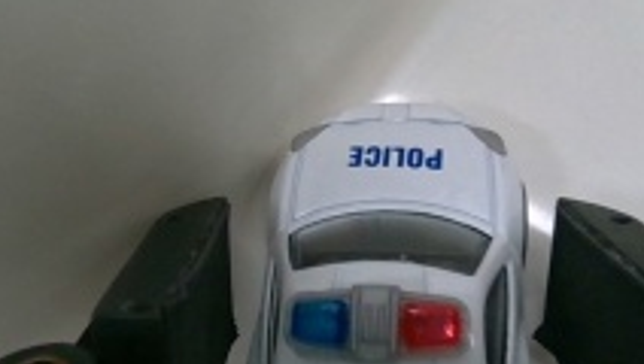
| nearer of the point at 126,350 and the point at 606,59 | point at 126,350 |
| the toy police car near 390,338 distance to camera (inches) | 3.2 |
